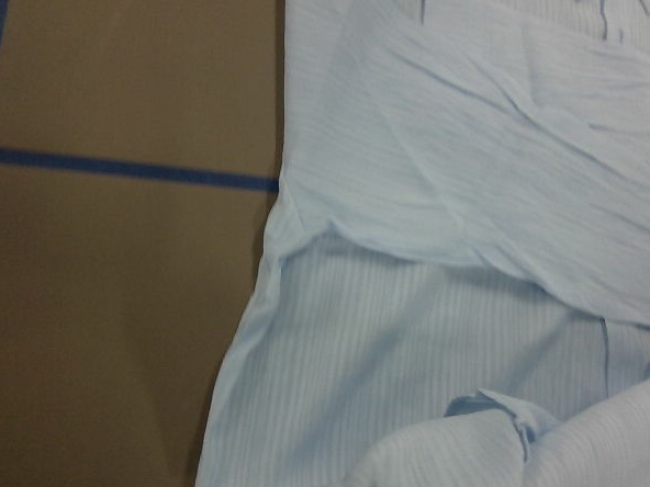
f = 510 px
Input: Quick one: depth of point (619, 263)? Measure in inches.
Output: 14.3 inches
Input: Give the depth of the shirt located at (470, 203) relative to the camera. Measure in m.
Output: 0.355 metres
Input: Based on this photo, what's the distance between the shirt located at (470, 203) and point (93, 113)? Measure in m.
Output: 0.255 metres
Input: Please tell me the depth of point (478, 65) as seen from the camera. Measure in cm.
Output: 38.0 centimetres
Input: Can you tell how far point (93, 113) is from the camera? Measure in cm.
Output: 32.6 centimetres
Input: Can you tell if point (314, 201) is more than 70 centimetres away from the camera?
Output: no
